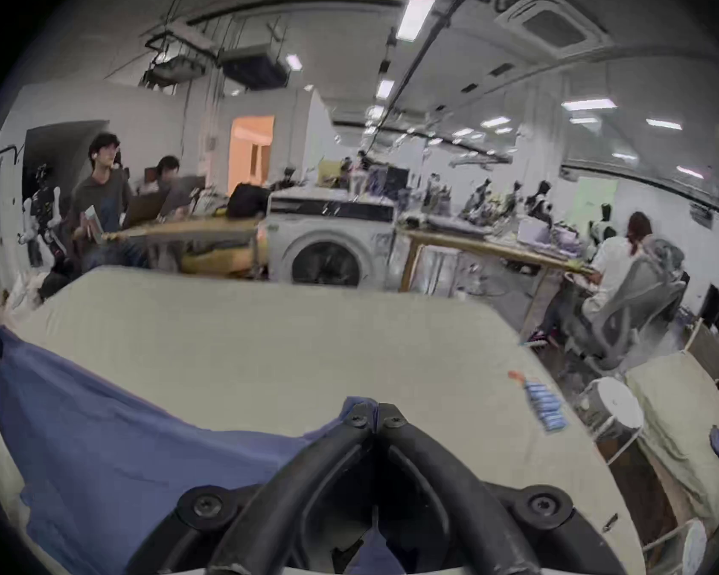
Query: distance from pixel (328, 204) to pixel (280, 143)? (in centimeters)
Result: Around 533.2 centimeters, point to point.
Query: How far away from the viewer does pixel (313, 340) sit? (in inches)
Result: Estimated at 23.2 inches.
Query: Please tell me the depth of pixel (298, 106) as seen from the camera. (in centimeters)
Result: Maybe 467.4 centimeters.
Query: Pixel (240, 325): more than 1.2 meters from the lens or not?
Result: no
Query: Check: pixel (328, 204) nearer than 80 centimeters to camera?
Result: no
